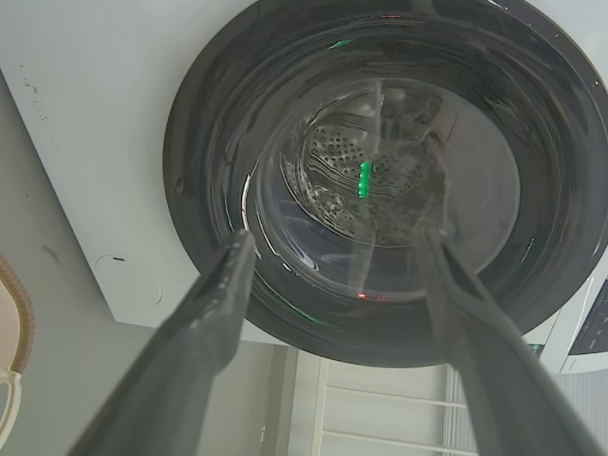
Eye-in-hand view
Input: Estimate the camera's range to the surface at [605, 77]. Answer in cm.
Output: 36.5cm
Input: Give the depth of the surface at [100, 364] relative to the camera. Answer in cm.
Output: 77.8cm
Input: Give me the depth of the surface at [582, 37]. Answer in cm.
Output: 34.6cm
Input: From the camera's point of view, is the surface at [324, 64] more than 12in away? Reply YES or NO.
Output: YES
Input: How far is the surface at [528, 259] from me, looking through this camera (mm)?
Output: 465mm
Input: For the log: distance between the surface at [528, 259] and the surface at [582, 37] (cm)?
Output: 23.9cm
